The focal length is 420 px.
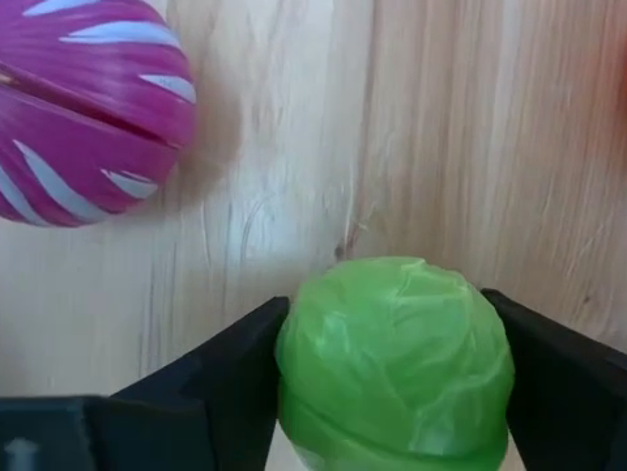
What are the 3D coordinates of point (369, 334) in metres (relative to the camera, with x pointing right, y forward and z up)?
(0.010, 0.072, -0.017)

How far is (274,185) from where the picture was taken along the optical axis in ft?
0.363

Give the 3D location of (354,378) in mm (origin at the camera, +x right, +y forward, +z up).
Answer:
(7, 71, -24)

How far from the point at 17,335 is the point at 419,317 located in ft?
0.371

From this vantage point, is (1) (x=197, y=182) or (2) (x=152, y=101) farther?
(1) (x=197, y=182)

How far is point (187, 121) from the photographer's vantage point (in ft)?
0.305

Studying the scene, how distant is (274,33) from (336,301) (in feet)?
0.236

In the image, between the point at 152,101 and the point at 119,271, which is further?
the point at 119,271

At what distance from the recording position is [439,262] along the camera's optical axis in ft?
0.350

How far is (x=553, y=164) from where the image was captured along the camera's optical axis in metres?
0.102

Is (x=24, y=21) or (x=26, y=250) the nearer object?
(x=24, y=21)

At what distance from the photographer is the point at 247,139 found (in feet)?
0.364

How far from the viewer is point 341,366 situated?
72 mm

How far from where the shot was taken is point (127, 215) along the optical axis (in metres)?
0.116

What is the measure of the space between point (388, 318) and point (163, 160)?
0.187ft

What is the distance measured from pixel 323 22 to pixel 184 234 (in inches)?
2.56

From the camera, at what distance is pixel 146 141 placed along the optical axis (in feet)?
0.285

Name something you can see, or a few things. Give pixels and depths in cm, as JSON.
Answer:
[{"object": "light green cabbage toy", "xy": [393, 360], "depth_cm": 7.0}]
